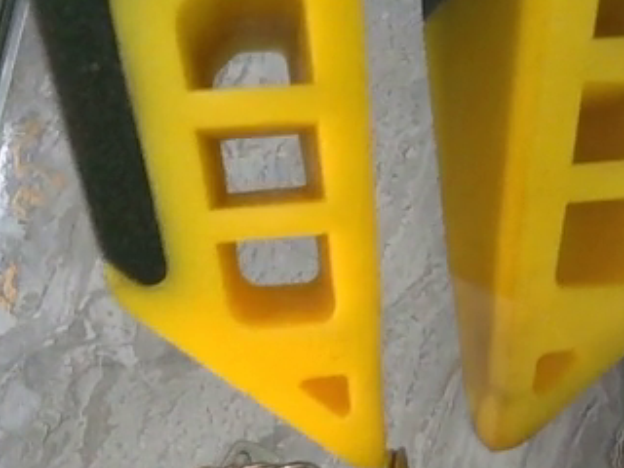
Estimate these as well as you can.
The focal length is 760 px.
Question: depth from camera for point (414,28)
Answer: 32.9cm

Question: From the camera's viewpoint, is point (554,127) closer in than point (14,170)?
Answer: yes

Question: Distance of point (129,435) from the lens?
Answer: 26.3cm

Question: Between point (521,394) and point (38,412), what's closest to the camera?
Answer: point (521,394)

Question: How far is point (468,195) from where the picture was taken?
Answer: 9.4cm

